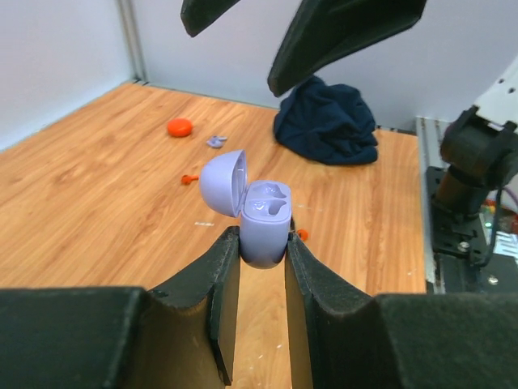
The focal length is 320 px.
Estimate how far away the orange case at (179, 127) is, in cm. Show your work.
Physical size ≈ 4.9 cm
Opposite edges: (167, 127), (193, 127)
Size in the image = 193 - 167 = 26 px
Depth = focal length * physical size / size in the image = 320 * 4.9 / 26 = 60.3 cm
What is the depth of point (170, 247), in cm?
40.8
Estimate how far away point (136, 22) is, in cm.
79.3
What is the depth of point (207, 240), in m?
0.420
